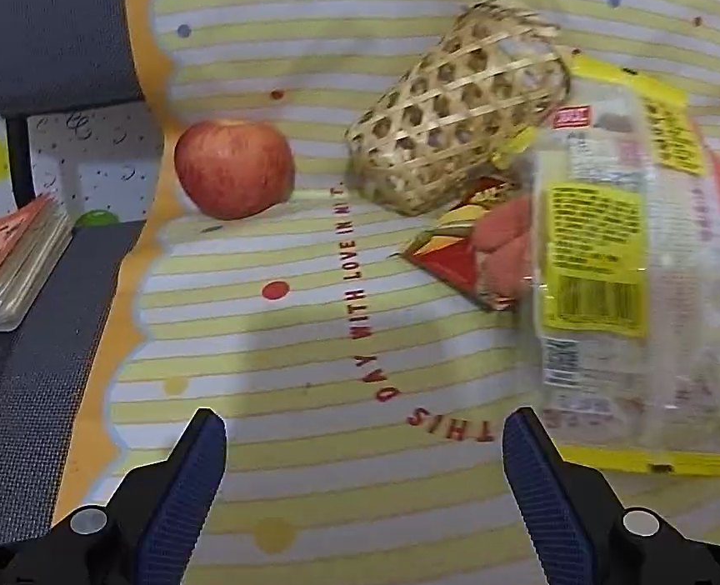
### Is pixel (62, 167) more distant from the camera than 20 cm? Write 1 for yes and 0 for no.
1

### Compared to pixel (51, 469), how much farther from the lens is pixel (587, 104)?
About 3.9 cm.

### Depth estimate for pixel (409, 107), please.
That's 27.7 cm.

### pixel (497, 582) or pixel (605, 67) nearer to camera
Pixel (497, 582) is closest.

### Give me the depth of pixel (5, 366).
I'd say 23.6 cm.

